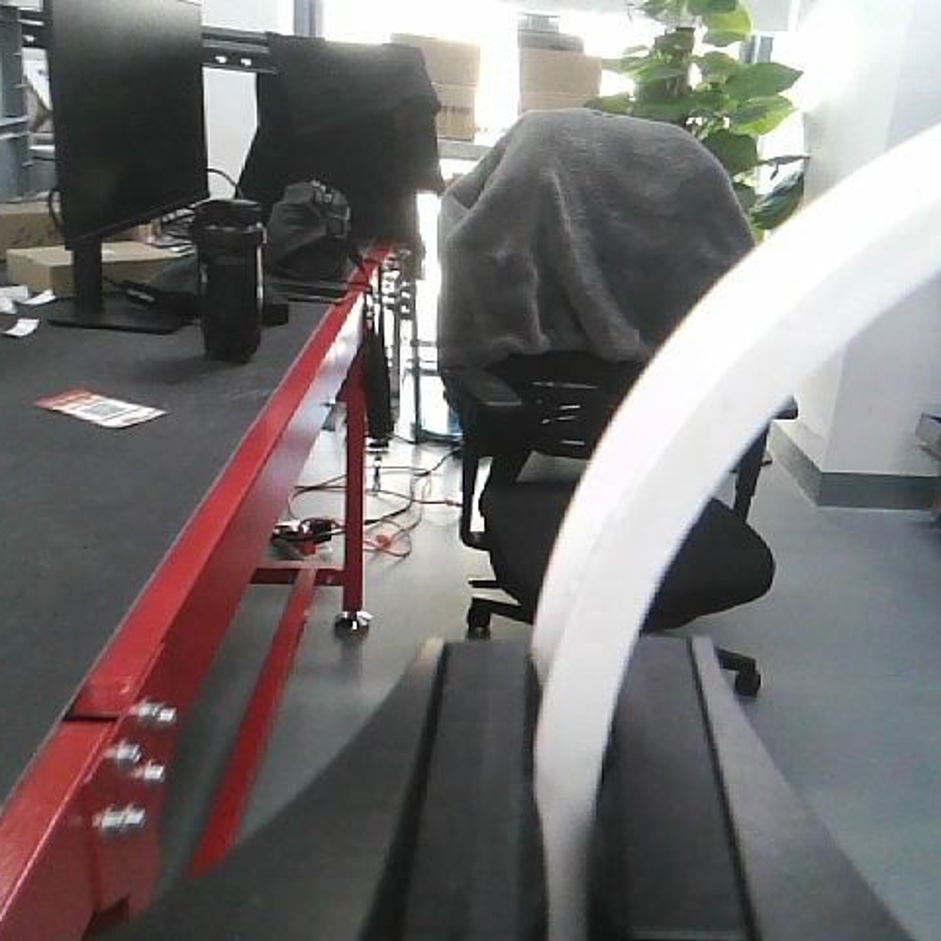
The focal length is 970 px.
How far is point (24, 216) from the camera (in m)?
1.705
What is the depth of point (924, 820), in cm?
166.1
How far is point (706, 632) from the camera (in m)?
2.160
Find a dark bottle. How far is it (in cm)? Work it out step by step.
Location: (228, 277)
Opposite edges: (229, 200), (229, 363)
Span in the image = 363 - 200 = 163 px
Physical span: about 20.9 cm
Distance = focal length * physical span / span in the image = 970 * 20.9 / 163 = 124.4 cm
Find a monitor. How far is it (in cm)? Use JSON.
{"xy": [124, 116], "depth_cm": 128.2}
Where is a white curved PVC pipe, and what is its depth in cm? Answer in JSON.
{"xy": [728, 375], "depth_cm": 8.2}
